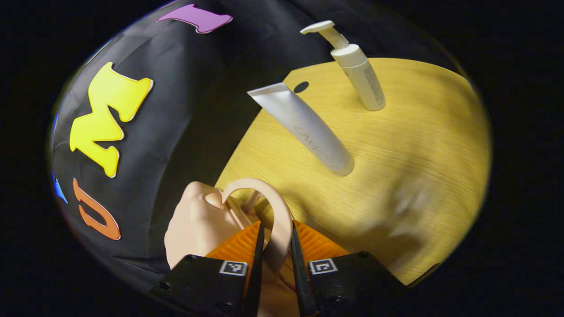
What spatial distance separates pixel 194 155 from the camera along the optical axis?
340 millimetres

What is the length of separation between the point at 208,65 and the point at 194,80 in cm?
6.2

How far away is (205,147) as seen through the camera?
35.2cm

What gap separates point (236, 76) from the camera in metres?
0.328

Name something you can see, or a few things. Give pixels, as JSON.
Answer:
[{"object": "white squeeze tube", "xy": [305, 127]}]

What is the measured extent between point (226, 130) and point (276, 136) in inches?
5.75

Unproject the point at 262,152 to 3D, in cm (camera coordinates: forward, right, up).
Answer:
(34.1, -4.6, 1.6)

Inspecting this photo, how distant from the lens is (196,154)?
13.47 inches

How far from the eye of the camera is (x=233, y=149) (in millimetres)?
405

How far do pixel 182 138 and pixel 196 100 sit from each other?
115 millimetres

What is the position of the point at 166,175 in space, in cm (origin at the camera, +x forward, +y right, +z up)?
(30.5, -31.4, -5.1)

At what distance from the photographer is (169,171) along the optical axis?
30.8 centimetres

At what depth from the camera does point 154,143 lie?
264 mm

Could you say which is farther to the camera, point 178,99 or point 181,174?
point 181,174

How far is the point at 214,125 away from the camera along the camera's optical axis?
348 mm

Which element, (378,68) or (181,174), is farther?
(181,174)

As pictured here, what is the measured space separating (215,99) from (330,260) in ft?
1.334

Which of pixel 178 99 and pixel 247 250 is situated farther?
pixel 178 99
